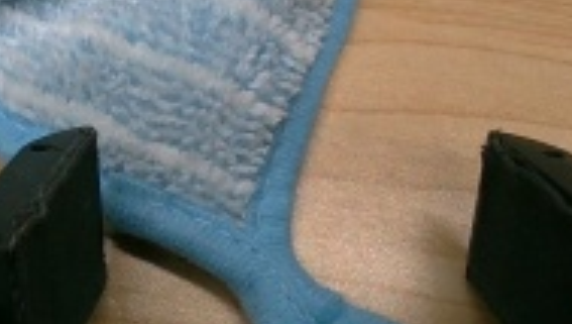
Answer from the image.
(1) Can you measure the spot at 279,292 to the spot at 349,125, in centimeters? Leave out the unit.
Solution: 3.5
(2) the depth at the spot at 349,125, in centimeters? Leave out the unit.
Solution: 11.9
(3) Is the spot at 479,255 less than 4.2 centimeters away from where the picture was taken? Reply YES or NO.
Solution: NO
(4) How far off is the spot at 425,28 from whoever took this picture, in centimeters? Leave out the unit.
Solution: 13.1
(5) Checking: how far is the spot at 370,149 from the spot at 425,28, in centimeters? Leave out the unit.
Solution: 3.0
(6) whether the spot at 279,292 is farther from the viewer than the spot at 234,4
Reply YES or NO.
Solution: NO
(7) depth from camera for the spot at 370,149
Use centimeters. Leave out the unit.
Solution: 11.7
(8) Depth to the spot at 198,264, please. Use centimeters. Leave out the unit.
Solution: 10.3
